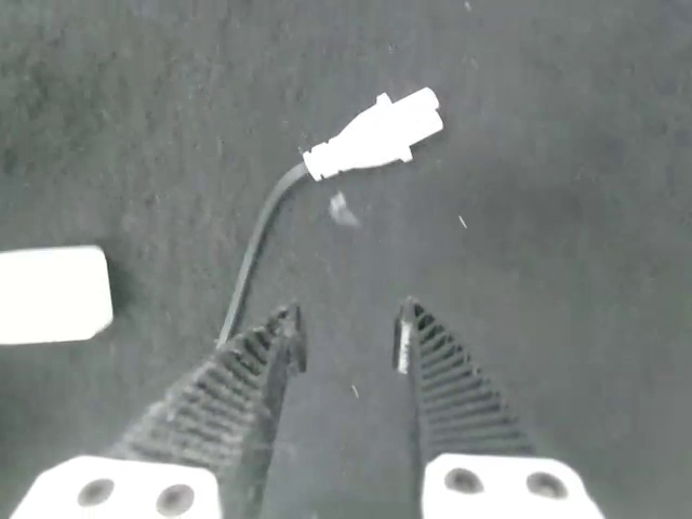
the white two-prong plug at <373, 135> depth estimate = 18.8 centimeters.
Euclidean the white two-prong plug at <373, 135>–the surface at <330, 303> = 6.9 centimeters.
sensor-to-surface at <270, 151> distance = 19.0 centimeters.
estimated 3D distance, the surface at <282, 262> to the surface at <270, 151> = 4.4 centimeters.
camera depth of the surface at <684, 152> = 19.8 centimeters.
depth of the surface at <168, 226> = 19.2 centimeters.
